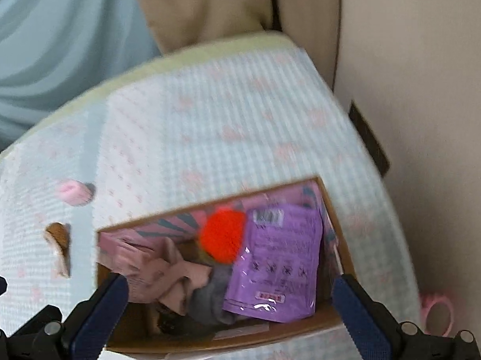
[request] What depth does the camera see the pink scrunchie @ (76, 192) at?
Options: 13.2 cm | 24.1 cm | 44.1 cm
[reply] 44.1 cm
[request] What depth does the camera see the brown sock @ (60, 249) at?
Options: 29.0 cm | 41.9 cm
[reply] 41.9 cm
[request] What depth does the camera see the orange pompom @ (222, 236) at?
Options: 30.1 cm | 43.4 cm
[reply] 30.1 cm
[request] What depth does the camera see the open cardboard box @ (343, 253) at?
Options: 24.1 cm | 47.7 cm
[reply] 24.1 cm
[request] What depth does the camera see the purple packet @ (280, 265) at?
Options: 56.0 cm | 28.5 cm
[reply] 28.5 cm
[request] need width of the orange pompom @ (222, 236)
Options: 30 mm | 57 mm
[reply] 57 mm
